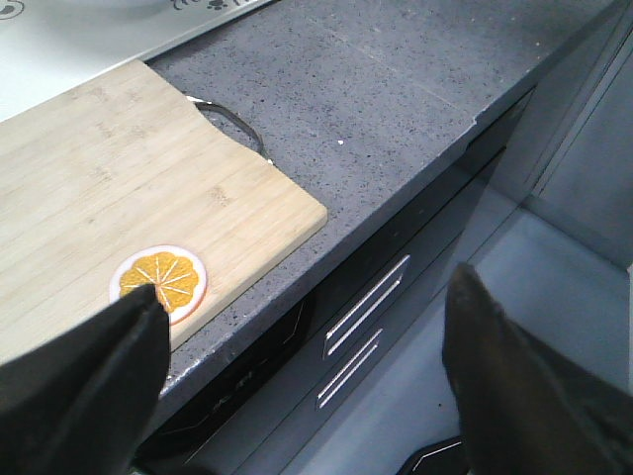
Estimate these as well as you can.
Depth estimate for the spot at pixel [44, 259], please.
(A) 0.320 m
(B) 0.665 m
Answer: (A)
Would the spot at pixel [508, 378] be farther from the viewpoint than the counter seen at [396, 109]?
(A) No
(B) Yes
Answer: (A)
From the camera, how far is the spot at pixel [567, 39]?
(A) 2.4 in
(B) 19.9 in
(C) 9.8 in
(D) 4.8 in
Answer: (B)
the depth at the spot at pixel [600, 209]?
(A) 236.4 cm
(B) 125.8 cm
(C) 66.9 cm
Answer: (B)
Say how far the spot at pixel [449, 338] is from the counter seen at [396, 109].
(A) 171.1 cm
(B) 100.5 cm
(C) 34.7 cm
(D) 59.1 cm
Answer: (C)
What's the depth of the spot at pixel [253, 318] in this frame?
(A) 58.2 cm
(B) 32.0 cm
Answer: (B)
